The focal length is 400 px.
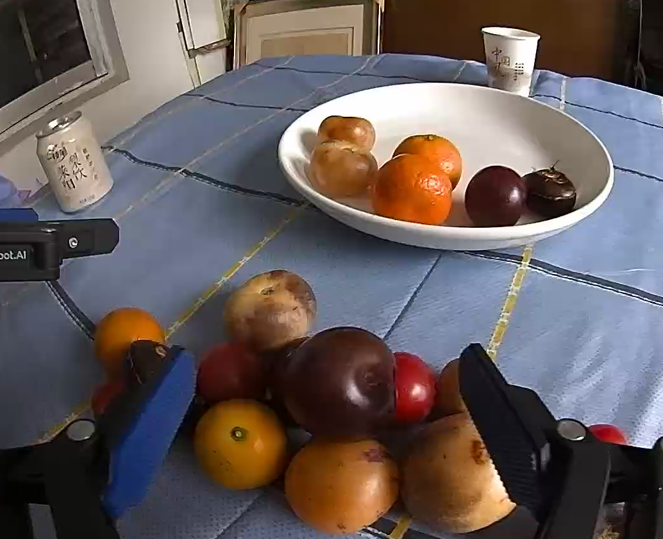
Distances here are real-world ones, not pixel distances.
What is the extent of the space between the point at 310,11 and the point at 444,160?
1319mm

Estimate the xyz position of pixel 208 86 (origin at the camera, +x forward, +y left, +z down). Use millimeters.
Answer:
(578, 203, -298)

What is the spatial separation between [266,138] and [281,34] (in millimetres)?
1200

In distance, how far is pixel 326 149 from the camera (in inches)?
10.11

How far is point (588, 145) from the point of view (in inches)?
10.06

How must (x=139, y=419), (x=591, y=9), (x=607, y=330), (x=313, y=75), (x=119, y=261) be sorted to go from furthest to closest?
(x=591, y=9)
(x=313, y=75)
(x=119, y=261)
(x=607, y=330)
(x=139, y=419)

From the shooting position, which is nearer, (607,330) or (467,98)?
(607,330)

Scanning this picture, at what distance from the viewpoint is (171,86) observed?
1.340 metres

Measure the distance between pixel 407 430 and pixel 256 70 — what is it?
65.1 centimetres

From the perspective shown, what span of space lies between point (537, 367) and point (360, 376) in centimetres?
10.0

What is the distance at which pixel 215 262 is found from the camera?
0.824ft

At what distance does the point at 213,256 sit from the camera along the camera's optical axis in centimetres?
25.7

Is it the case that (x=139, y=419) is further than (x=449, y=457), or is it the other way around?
(x=449, y=457)

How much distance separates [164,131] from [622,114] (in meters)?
0.593

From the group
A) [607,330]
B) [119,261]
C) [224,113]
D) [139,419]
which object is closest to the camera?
[139,419]

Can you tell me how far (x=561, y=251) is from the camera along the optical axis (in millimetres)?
218

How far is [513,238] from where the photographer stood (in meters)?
0.185

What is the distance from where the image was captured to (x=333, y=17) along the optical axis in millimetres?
1190

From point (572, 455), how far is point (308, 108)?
1.477 feet

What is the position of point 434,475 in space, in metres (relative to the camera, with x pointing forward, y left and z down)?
(0.112, -0.033, 0.067)

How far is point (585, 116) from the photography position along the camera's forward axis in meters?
0.367

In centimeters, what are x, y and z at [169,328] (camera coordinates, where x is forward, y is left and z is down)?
(21.3, 9.3, 3.5)

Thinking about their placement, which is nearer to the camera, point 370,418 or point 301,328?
point 370,418
